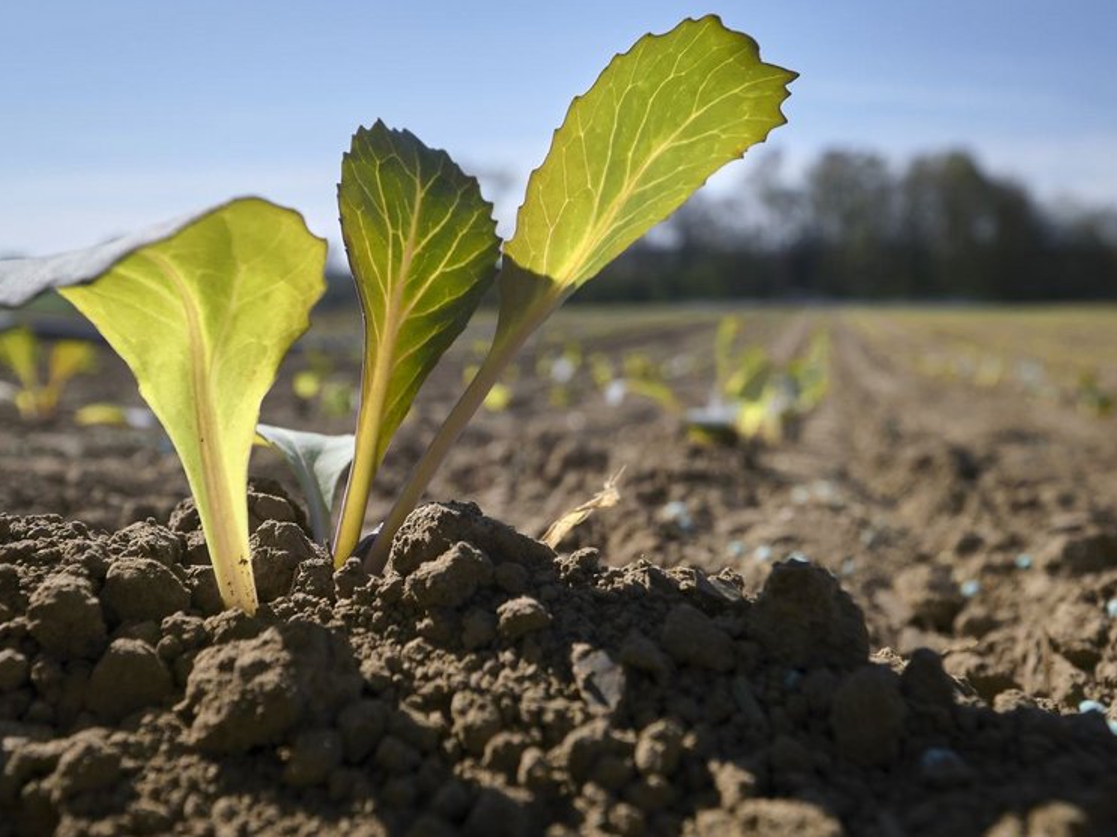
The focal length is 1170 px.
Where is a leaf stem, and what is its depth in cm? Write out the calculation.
Location: (454, 429)
Opposite edges: (364, 567), (540, 307)
Size in the image = √((540 − 364)² + (567 − 307)²) = 314 px
Physical size ≈ 4.0 cm
Distance from the camera = focal length × physical size ÷ size in the image = 1170 × 4.0 ÷ 314 = 14.9 cm
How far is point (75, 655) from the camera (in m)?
0.12
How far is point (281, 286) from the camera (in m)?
0.12
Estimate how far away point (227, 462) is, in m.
0.14
